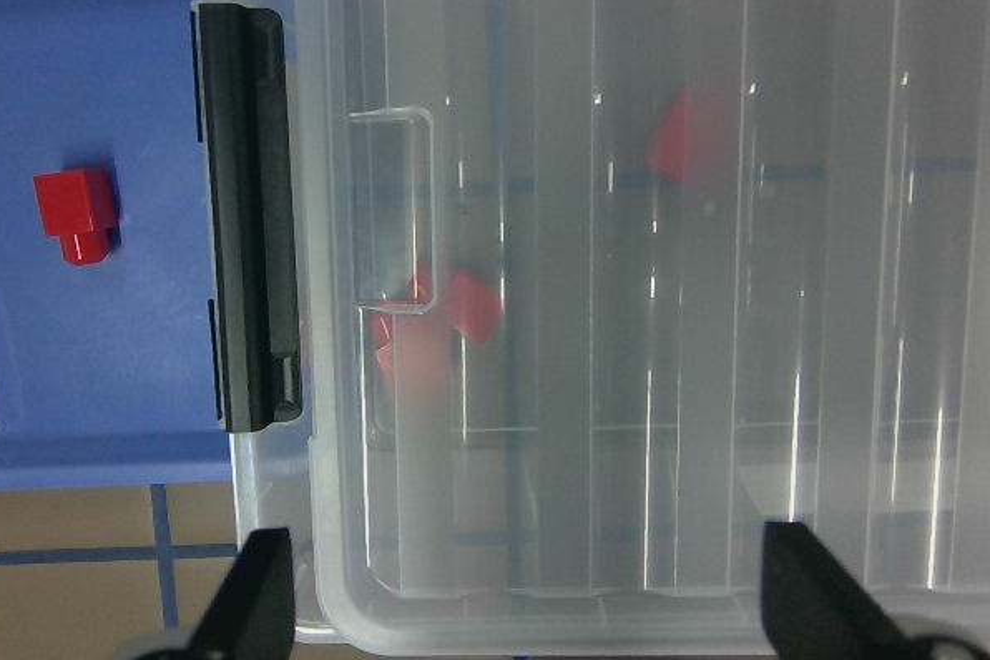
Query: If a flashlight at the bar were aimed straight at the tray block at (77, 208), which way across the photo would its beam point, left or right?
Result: left
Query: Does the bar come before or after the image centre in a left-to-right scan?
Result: before
